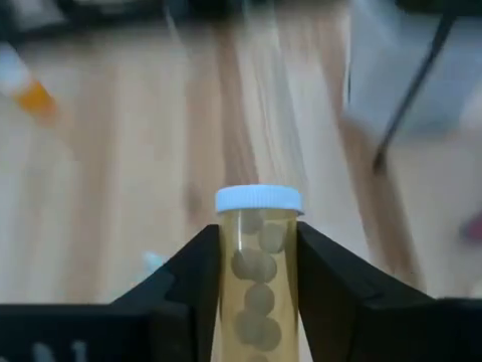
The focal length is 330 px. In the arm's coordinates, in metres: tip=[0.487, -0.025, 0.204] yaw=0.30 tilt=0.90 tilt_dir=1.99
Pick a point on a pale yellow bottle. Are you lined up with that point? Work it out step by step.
Pale yellow bottle: pixel (259, 209)
Going straight down, the gripper lands at: (253, 237)
Gap right in the picture ≈ 0.003 m
Gap up in the picture ≈ 0.000 m
Picture right, in the arm's axes = (cos(yaw), sin(yaw)) = (cos(0.30), sin(0.30)) = (0.955, 0.296)
Picture up, in the arm's axes = (-sin(yaw), cos(yaw)) = (-0.296, 0.955)
Move = gap right · picture right + gap up · picture up = 0.003 · (0.955, 0.296) + 0.000 · (-0.296, 0.955) = (0.003, 0.001) m
Target = tip + move = (0.487, -0.025) + (0.003, 0.001) = (0.490, -0.024) m
Distance to move = √(0.003² + 0.001²) = 0.003 m
Lined up (within 0.02 m)? 0.003 < 0.02, so yes
